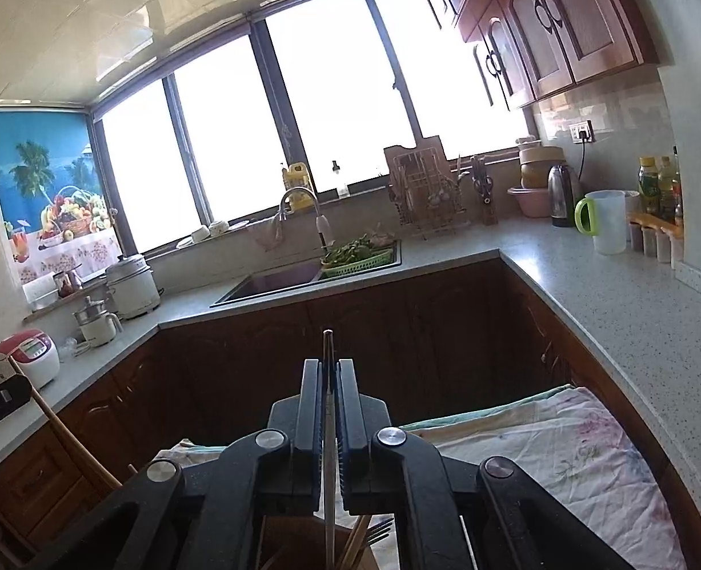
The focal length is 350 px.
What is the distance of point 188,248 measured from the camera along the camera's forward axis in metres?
1.890

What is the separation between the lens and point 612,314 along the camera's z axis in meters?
0.535

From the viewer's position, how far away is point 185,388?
1475 millimetres

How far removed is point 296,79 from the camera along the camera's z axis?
1.697m

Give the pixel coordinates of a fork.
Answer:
[380, 529]

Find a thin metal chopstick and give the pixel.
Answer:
[328, 515]

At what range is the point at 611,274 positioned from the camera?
26.63 inches

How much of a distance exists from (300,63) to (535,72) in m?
1.295

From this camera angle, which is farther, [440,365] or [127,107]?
[127,107]

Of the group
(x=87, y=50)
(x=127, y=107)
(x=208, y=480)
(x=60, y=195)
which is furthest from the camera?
(x=127, y=107)

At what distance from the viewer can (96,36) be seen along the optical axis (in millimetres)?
1078

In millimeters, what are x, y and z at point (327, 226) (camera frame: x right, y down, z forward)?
(-104, -267, 1604)

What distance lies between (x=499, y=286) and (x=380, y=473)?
1191mm

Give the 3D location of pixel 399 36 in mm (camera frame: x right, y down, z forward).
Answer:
(292, -1331, 1547)

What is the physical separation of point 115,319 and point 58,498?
84.8cm

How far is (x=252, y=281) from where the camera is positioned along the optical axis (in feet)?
5.669

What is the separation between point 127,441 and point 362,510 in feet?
4.649

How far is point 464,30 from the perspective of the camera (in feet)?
3.974

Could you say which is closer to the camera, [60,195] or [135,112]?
[60,195]
